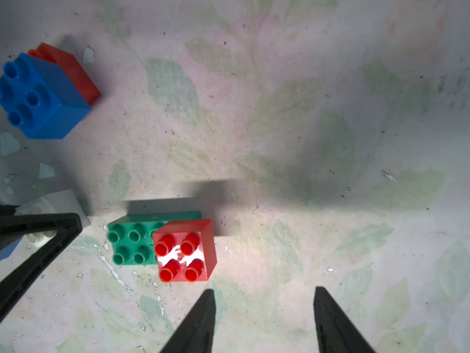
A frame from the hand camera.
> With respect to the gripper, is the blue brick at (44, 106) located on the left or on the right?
Left.
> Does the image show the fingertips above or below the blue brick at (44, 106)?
Below.
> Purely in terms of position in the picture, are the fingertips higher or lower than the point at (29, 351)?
Higher.
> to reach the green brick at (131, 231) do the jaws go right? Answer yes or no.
No.
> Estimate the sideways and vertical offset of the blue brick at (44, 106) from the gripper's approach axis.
Left: 12.2 centimetres and up: 7.4 centimetres.
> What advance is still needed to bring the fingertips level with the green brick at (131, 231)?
4.7 centimetres.
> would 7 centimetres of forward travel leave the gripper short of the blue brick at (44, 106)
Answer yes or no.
No.
